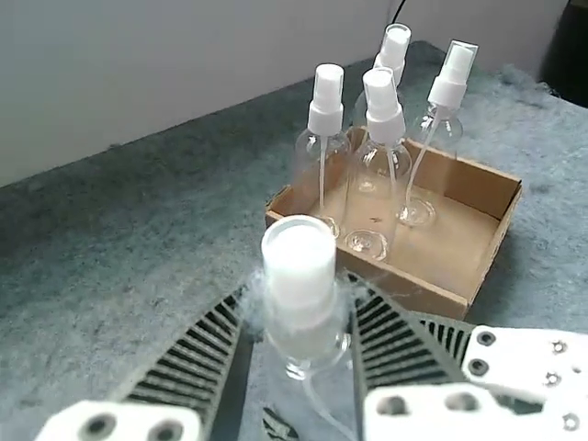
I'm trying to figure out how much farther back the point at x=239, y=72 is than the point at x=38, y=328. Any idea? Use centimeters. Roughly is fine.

around 23 centimeters

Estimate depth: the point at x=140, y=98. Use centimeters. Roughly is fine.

around 44 centimeters

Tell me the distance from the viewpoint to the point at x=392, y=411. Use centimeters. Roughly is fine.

around 8 centimeters

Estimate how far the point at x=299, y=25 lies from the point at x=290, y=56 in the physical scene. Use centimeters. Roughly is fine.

around 4 centimeters

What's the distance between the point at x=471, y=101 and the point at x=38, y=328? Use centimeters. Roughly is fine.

around 44 centimeters

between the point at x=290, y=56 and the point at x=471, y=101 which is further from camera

the point at x=290, y=56

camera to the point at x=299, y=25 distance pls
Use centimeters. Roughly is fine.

around 52 centimeters

